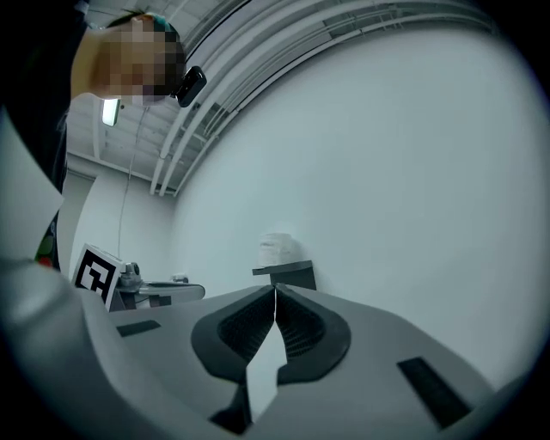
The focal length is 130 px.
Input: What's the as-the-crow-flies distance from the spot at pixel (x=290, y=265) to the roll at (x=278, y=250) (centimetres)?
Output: Approx. 6.1 centimetres.
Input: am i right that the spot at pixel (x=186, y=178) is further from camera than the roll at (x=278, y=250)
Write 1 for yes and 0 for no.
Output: 1
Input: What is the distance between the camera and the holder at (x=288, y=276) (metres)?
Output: Approx. 0.382 metres.
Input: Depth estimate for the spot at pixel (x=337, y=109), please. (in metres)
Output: Approx. 0.439 metres.
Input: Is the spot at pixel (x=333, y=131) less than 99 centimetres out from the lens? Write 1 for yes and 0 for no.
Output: 1
